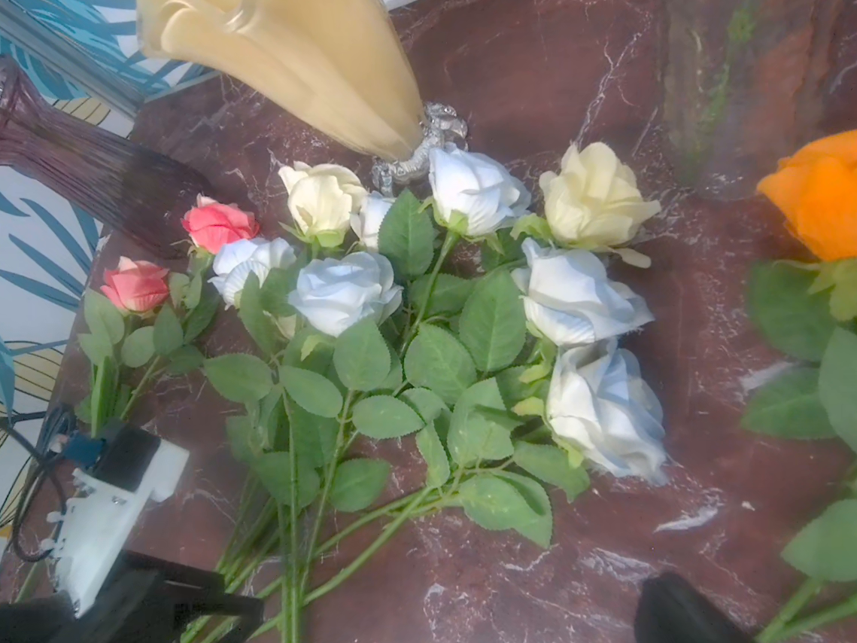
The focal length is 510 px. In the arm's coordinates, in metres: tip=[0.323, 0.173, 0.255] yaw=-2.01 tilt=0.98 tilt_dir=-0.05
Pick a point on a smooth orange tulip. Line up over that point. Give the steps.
Smooth orange tulip: pixel (854, 190)
Spot straight below the gripper: (610, 564)
Gap right in the image ≈ 0.140 m
Gap up in the image ≈ 0.152 m
Image right, in the arm's axes = (cos(yaw), sin(yaw)) = (cos(-2.01), sin(-2.01)) = (-0.425, -0.905)
Image up, in the arm's axes = (-sin(yaw), cos(yaw)) = (0.905, -0.425)
Move = gap right × image right + gap up × image up = 0.140 × (-0.425, -0.905) + 0.152 × (0.905, -0.425) = (0.078, -0.191) m
New position = tip + move = (0.323, 0.173) + (0.078, -0.191) = (0.401, -0.018) m
Length of the move = √(0.078² + (-0.191)²) = 0.206 m
Lined up before moving (within 0.02 m)? 0.206 ≥ 0.02, so no
